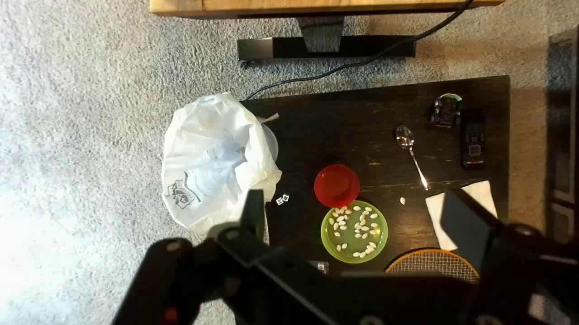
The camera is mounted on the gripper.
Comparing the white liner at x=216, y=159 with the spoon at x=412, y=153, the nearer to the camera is the white liner.
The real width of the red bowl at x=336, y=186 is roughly 126 millimetres.
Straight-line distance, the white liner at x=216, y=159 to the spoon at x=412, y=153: 524 millimetres.
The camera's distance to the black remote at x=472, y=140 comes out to 854 millimetres.
